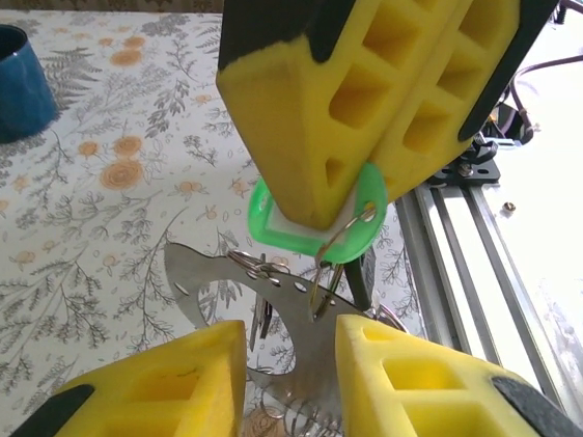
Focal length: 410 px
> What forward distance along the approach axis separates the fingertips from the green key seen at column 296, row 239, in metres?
0.008 m
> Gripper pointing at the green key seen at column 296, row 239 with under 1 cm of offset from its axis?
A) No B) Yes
A) No
